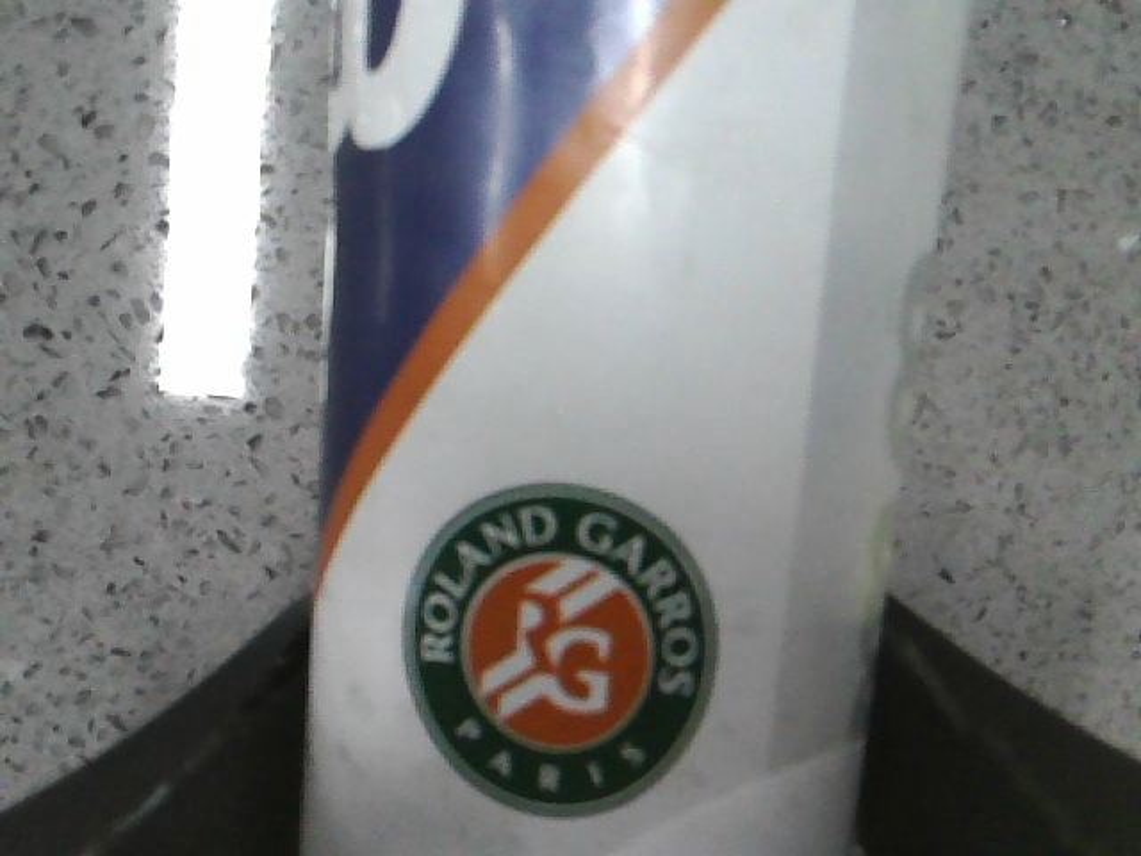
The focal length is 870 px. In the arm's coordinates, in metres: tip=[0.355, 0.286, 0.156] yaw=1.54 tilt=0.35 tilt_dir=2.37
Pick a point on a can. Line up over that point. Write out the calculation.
Can: pixel (635, 223)
Going straight down, the gripper lands at: (582, 646)
Gap right in the picture ≈ -0.006 m (as if seen from straight overhead; perspective puts the point's pixel right of the landing spot)
Gap up in the picture ≈ 0.051 m
Picture right, in the arm's axes = (cos(yaw), sin(yaw)) = (cos(1.54), sin(1.54)) = (0.031, 1.000)
Picture up, in the arm's axes = (-sin(yaw), cos(yaw)) = (-1.000, 0.031)
Move = gap right × picture right + gap up × picture up = -0.006 × (0.031, 1.000) + 0.051 × (-1.000, 0.031) = (-0.051, -0.004) m
Goal = tip + move = (0.355, 0.286) + (-0.051, -0.004) = (0.304, 0.282) m
Length of the move = √((-0.051)² + (-0.004)²) = 0.051 m
Already lined up (within 0.02 m)? 0.051 ≥ 0.02, so no
